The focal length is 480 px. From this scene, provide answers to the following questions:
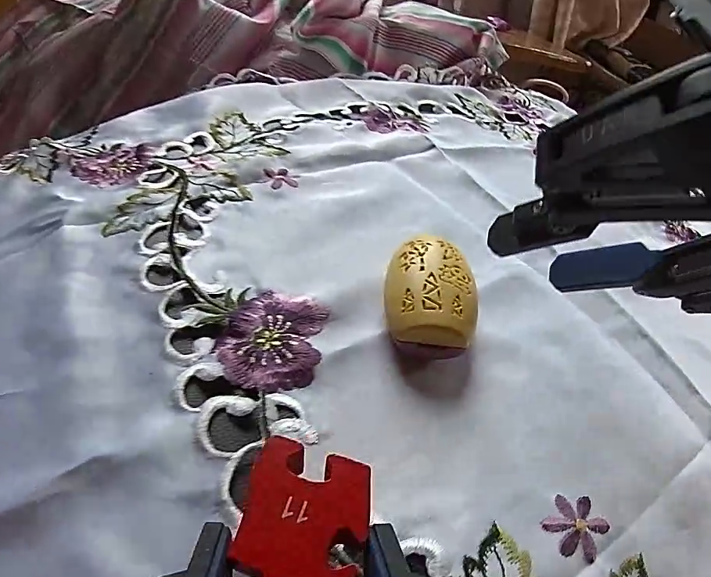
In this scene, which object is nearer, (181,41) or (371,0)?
(181,41)

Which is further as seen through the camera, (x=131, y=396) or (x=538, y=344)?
(x=538, y=344)

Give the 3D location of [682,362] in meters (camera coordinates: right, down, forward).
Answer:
(0.197, 0.029, 0.238)

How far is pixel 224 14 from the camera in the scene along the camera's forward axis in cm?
46.3

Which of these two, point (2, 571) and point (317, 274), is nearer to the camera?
point (2, 571)

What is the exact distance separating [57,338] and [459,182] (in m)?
0.28

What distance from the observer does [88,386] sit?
0.557 ft

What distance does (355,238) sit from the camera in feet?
0.89

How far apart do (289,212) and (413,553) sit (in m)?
0.20

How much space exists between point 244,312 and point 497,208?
0.656 feet

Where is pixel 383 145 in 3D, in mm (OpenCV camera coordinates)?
(24, -115, 371)

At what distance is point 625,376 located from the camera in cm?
21.9

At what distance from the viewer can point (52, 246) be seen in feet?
0.78

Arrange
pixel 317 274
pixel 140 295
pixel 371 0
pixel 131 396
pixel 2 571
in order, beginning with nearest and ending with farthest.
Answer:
pixel 2 571
pixel 131 396
pixel 140 295
pixel 317 274
pixel 371 0

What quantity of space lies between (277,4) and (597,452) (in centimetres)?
58.3

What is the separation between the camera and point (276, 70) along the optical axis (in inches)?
18.96

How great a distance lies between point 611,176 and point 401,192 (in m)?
0.20

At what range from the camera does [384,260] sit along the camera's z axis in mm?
259

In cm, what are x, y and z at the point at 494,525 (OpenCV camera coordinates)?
(5.2, 8.0, 14.9)

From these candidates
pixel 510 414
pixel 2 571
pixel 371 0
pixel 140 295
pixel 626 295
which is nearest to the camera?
pixel 2 571

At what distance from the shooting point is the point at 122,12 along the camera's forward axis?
1.507 feet

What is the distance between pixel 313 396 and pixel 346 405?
1.3 centimetres

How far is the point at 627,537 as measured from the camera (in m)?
0.15
